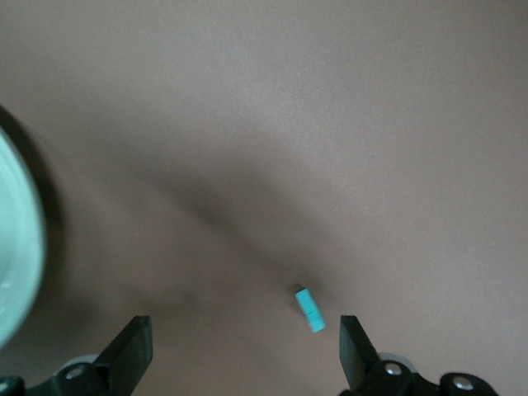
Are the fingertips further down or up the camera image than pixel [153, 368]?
up
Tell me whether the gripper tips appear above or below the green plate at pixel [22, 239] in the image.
below
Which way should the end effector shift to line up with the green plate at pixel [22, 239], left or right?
left
